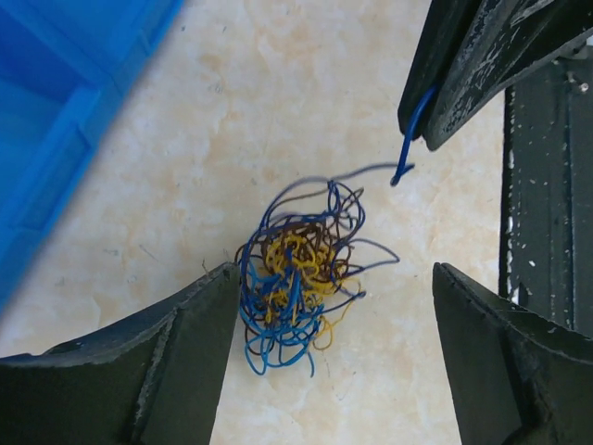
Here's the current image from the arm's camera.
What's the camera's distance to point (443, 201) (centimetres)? 34.3
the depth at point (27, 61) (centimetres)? 27.5
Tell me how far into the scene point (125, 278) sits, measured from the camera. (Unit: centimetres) 30.1
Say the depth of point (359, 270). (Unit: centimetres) 32.0
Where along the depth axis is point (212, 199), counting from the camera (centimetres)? 32.1
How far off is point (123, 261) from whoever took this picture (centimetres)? 30.4
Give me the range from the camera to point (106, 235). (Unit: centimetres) 30.7
